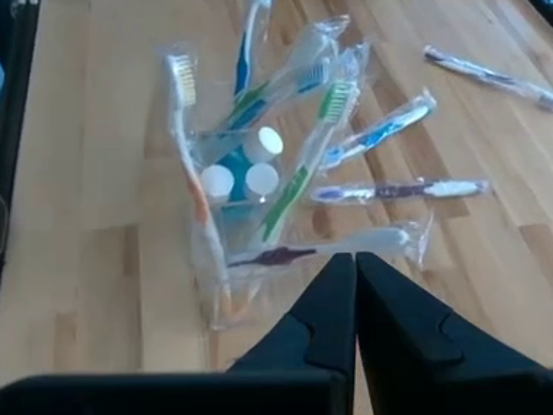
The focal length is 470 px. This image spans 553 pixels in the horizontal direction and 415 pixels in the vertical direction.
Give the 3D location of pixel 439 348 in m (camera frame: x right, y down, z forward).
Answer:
(0.022, 0.019, 0.062)

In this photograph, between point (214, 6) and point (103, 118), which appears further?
point (214, 6)

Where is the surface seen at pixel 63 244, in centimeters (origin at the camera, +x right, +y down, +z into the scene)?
(-16.3, 2.8, 37.7)

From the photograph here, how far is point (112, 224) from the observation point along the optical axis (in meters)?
0.392

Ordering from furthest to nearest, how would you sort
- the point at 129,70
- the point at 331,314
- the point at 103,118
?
the point at 129,70, the point at 103,118, the point at 331,314

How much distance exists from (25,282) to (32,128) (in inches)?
6.13

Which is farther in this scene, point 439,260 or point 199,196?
point 439,260

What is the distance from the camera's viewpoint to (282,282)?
38.2 centimetres

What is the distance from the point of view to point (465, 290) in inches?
15.60

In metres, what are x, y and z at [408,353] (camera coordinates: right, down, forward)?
(0.018, 0.020, 0.064)

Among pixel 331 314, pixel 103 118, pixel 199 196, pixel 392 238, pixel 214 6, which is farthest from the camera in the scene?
pixel 214 6

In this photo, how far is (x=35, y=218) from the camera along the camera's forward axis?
0.387 m

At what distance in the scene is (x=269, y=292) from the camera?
0.376m

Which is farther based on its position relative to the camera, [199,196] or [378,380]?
[199,196]

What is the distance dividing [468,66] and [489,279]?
31.2 centimetres

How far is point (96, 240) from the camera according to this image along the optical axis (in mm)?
383

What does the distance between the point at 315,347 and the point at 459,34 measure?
0.681 metres

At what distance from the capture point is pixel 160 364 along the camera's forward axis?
1.096ft

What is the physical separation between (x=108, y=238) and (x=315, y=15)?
40.8 centimetres

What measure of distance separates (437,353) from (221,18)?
1.917 ft

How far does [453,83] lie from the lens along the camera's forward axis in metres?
0.570

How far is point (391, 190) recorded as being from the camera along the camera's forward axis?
450 millimetres

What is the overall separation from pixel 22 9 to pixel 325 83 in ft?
1.401
